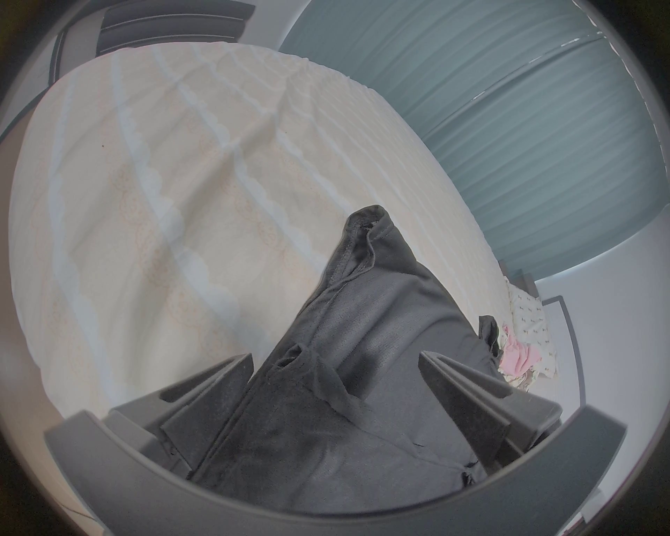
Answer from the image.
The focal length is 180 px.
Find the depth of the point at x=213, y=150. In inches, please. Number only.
4.8
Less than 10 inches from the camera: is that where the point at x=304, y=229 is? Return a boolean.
true
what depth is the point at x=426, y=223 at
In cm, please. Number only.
33.3
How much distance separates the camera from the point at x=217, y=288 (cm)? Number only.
9.8
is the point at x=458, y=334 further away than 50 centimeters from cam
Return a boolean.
false
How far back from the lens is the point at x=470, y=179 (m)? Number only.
1.125
